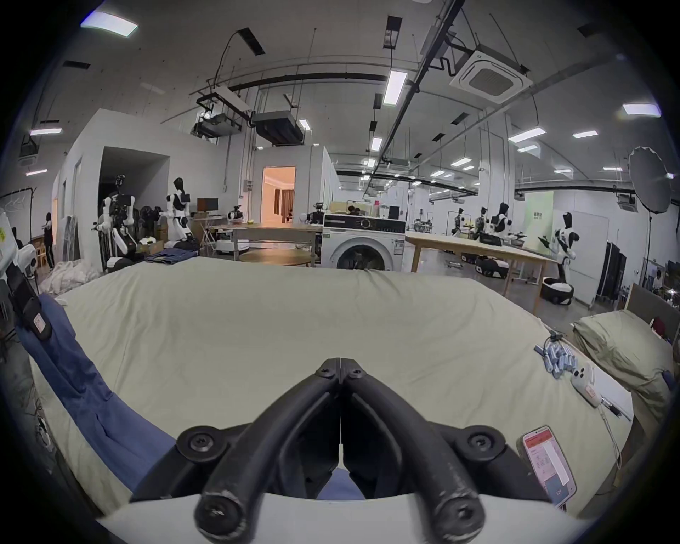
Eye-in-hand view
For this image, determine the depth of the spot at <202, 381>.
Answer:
Around 9.9 inches.
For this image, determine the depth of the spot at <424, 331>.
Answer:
Around 18.2 inches.
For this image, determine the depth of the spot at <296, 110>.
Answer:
Around 232.1 inches.
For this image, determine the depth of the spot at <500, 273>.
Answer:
Around 125.4 inches.
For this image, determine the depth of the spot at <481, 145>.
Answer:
Around 186.5 inches.
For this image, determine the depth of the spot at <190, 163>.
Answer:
Around 149.4 inches.
